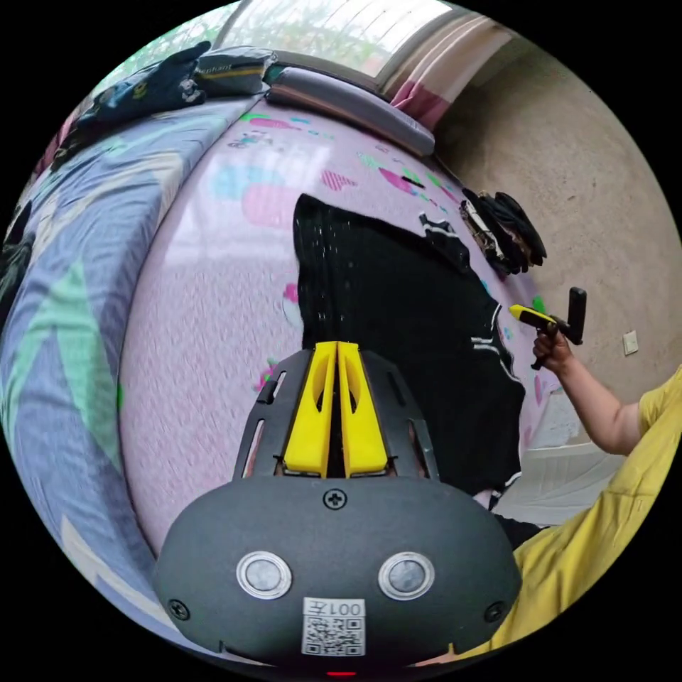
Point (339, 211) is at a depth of 11.3 inches.
